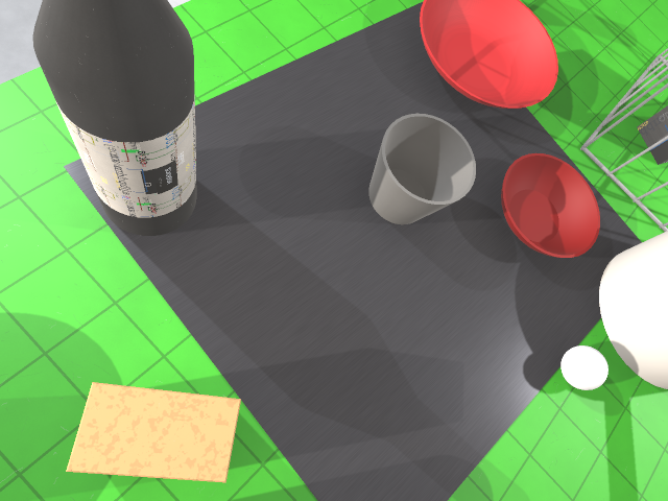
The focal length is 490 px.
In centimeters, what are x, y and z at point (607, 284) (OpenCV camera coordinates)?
(30.2, 3.7, 51.4)

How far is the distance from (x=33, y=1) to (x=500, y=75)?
1.282m

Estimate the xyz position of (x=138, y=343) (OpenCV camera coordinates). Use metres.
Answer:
(-0.152, 0.073, 0.397)

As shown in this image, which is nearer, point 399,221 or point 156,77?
point 156,77

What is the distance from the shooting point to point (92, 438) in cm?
28.7

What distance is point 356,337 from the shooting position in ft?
1.441

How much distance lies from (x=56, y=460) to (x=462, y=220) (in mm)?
406

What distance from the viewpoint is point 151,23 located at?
0.239m

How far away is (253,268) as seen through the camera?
43.8cm

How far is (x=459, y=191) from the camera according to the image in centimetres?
43.8

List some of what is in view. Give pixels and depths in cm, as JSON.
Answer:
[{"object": "bowl", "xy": [550, 206], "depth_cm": 54.1}, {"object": "cup", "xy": [420, 169], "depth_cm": 49.8}]

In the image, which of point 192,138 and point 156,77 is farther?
point 192,138

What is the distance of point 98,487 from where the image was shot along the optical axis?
359mm

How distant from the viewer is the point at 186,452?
0.295 metres

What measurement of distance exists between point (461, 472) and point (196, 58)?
1.524ft

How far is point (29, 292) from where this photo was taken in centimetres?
39.1

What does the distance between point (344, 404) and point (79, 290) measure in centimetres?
23.2
